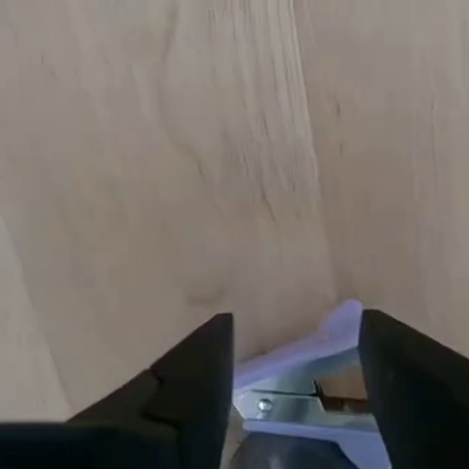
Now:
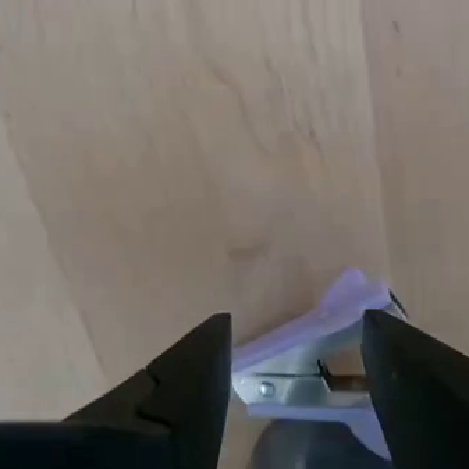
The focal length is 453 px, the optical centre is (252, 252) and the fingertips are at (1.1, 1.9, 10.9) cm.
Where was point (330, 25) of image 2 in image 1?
[280, 107]
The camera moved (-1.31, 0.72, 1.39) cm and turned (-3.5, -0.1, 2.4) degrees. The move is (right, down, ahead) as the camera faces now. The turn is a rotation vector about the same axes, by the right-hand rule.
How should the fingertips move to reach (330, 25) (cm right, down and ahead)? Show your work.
In image 1: (280, 107)
Lens distortion: small
Corrected for the turn = (280, 107) rotated by (3.5, 0.1, -2.4) degrees = (275, 75)
Disparity in x = 275 − 330 = -55 px
Pixels from centre = 275 − 252 = 23 px
Depth = (focal length × move right − pixels from centre × move ahead) ÷ disparity = (453 × (-1.31) − 23 × 1.39) ÷ (-55) = (-593.43 − 31.97) ÷ (-55) = -625.4 ÷ (-55) = 11.4 cm
Right of the camera = (x − centre x) × depth ÷ focal length = (330 − 252) × 11.4 ÷ 453 = 2.0 cm
Down from the camera = (y − centre y) × depth ÷ focal length = (25 − 252) × 11.4 ÷ 453 = -5.7 cm
Offset = (right, down, depth) − fingertips = (2.0, -5.7, 11.4) − (1.1, 1.9, 10.9) = (0.9, -7.6, 0.5) cm
Between the fingers? no
